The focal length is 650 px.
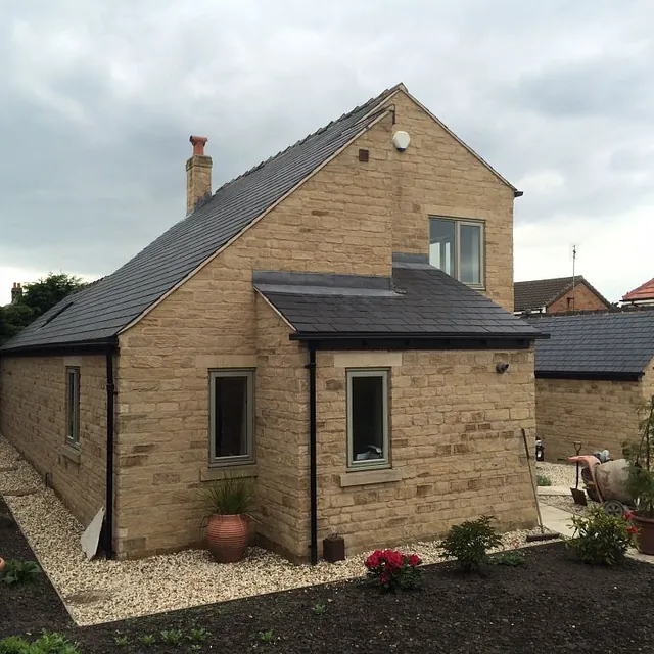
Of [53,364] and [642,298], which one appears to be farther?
[642,298]

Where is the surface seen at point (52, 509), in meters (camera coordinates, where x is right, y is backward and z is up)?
(-5.33, -12.66, -3.54)

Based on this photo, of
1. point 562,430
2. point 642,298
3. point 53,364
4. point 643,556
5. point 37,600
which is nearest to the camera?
point 37,600

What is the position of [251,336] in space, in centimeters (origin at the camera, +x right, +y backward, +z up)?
(-121, -1047, -16)

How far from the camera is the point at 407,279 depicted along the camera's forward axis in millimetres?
12578

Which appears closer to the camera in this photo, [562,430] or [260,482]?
[260,482]

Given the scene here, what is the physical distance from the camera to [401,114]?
14031mm

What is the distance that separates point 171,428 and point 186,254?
3.68 meters

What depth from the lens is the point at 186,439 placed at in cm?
988

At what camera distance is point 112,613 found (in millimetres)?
7445

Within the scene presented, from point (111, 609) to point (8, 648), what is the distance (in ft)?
5.47

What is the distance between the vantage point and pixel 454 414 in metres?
10.4

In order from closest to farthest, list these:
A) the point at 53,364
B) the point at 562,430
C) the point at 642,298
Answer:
the point at 53,364, the point at 562,430, the point at 642,298

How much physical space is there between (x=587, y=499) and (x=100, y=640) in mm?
10220

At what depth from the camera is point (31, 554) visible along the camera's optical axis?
9.84m

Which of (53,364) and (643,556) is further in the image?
(53,364)

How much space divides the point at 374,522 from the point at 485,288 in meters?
7.05

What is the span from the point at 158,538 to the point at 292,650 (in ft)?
12.8

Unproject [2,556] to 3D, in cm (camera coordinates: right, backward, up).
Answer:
(-482, -968, -341)

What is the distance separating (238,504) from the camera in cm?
952

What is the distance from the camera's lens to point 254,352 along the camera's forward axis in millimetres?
10445

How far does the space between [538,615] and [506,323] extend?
17.3 feet

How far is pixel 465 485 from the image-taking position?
10477 millimetres
